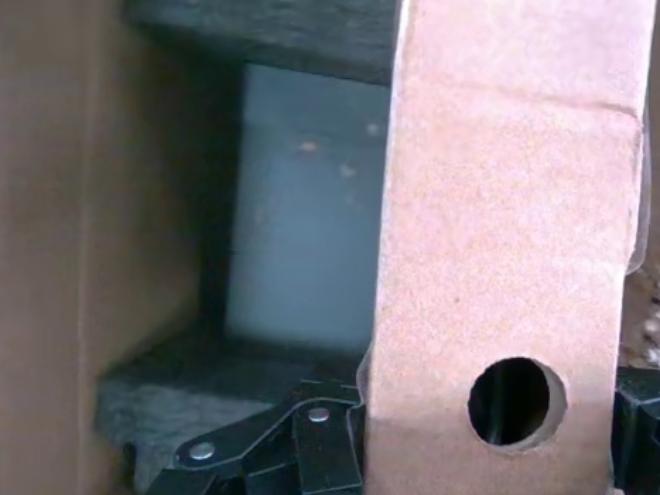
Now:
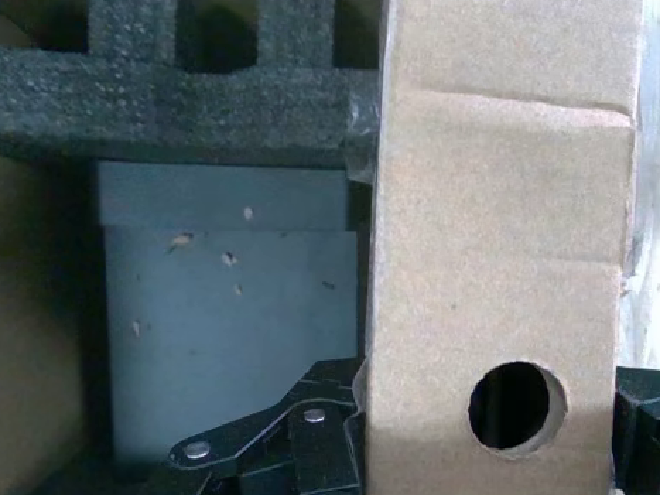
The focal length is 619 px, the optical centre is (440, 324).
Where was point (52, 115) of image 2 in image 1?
[224, 16]
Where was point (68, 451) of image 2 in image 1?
[186, 318]
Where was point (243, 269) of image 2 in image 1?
[360, 182]
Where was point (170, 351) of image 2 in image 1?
[284, 245]
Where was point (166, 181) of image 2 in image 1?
[305, 90]
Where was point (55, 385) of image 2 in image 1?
[185, 258]
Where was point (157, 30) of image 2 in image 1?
out of view
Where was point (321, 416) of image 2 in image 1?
on the gripper
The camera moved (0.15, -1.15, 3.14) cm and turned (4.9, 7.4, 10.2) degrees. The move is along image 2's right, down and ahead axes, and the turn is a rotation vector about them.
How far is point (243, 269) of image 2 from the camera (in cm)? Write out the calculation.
Match in image 1: (360, 182)
Lens distortion: small
Without the rotation = (360, 182) rotated by (-4.9, -7.4, -10.2) degrees = (259, 257)
Shift in x = 259 - 243 = 16 px
Pixels from centre = 259 - 440 = -181 px
Depth = (focal length * move right - pixels from centre * move ahead) / shift = (619 * 0.15 - (-181) * 3.14) / 16 = (92.85 - (-568.34)) / 16 = 661.19 / 16 = 41.3 cm
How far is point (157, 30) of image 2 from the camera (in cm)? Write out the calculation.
Match in image 1: out of view, so can't triangulate
Depth ≈ 29.6 cm
